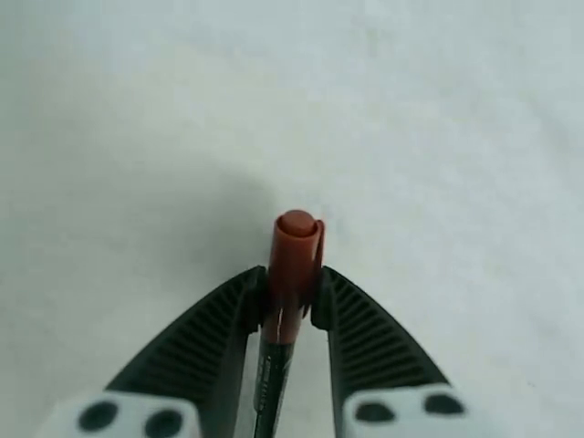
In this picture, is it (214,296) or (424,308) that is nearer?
(214,296)

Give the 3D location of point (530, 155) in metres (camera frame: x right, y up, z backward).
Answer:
(0.077, 0.018, -0.131)

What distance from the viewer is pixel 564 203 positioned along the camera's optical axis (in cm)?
13.8

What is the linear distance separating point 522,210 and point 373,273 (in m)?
0.05

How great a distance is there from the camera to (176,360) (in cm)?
9.2

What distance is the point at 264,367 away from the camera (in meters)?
0.14

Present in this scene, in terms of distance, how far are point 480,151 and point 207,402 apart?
10.7 centimetres

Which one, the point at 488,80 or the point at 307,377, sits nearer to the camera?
the point at 488,80

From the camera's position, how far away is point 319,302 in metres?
0.12

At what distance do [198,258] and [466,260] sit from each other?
0.10m

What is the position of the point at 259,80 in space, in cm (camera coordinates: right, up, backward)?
(-0.8, 3.8, -11.8)

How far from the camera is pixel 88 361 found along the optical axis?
0.18 metres

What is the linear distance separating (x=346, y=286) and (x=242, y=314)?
3.0 centimetres

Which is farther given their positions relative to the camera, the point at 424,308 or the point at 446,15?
the point at 424,308

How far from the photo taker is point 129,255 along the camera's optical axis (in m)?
0.15

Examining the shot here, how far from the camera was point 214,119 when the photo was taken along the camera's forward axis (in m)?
0.12

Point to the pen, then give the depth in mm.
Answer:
(294, 255), 117 mm

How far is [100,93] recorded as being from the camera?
0.12 m
